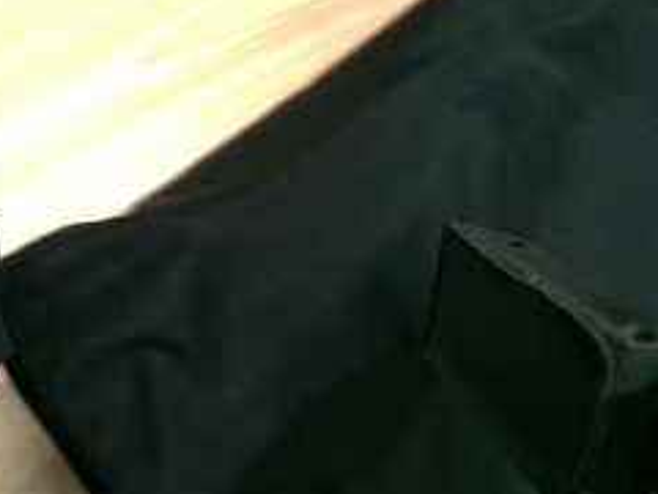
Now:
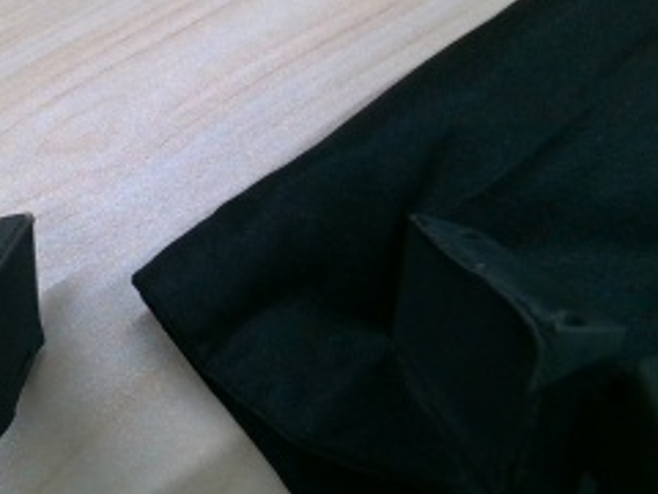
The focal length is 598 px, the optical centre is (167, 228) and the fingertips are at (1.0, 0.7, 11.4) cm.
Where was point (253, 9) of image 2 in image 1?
[69, 88]
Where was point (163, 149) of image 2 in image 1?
out of view
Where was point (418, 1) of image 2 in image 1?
[199, 85]
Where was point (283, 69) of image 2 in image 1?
[90, 137]
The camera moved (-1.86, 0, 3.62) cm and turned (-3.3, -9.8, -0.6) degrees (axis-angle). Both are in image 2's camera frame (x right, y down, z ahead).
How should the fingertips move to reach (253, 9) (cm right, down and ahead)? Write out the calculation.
Match in image 1: (69, 88)
Lens distortion: small
Without the rotation = (69, 88) rotated by (3.3, 9.8, 0.6) degrees = (173, 53)
Disparity in x = 173 - 253 = -80 px
Pixels from centre = 173 - 167 = 6 px
Depth = (focal length * move right - pixels from centre * move ahead) / disparity = (598 * (-1.86) - 6 * 3.62) / (-80) = (-1112.28 - 21.72) / (-80) = -1134 / (-80) = 14.2 cm
Right of the camera = (x - centre x) * depth / focal length = (253 - 167) * 14.2 / 598 = 2.0 cm
Down from the camera = (y - centre y) * depth / focal length = (9 - 228) * 14.2 / 598 = -5.2 cm
Offset = (right, down, depth) - fingertips = (2.0, -5.2, 14.2) - (1.0, 0.7, 11.4) = (1.0, -5.9, 2.8) cm
Would the fingertips close on that exact spot? no
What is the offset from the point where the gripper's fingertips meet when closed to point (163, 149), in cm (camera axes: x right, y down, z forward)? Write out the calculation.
Match in image 1: out of view, so can't triangulate
Estimated depth ≈ 12.5 cm
Right of the camera = (x - centre x) * depth / focal length = (163 - 167) * 12.5 / 598 = -0.1 cm
Down from the camera = (y - centre y) * depth / focal length = (149 - 228) * 12.5 / 598 = -1.7 cm
Offset = (right, down, depth) - fingertips = (-0.1, -1.7, 12.5) - (1.0, 0.7, 11.4) = (-1.1, -2.4, 1.1) cm
Would the fingertips close on that exact spot? no
